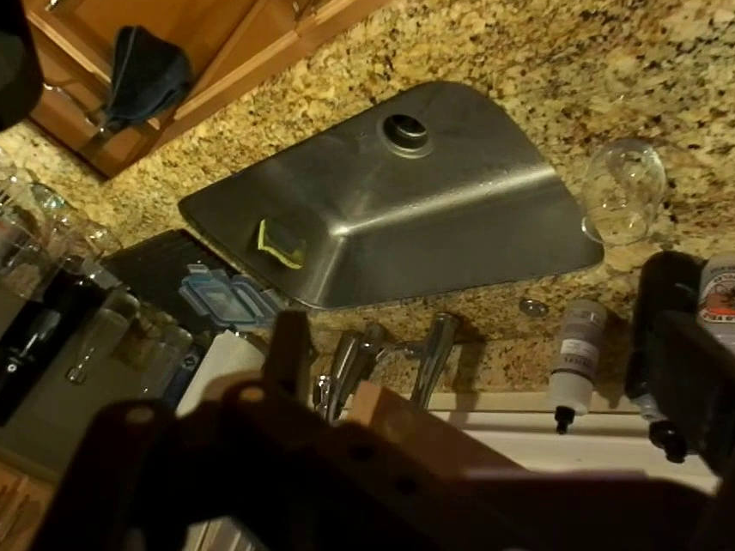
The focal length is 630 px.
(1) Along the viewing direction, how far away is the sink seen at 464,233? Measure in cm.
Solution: ~120.6 centimetres
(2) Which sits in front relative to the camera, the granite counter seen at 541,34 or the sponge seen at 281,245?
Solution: the granite counter
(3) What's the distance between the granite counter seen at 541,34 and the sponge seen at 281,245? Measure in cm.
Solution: ~87.3 centimetres
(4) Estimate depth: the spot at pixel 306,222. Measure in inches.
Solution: ~57.9 inches
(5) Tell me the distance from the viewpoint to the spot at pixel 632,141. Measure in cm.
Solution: ~71.7 centimetres
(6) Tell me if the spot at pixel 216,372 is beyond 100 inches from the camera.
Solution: no
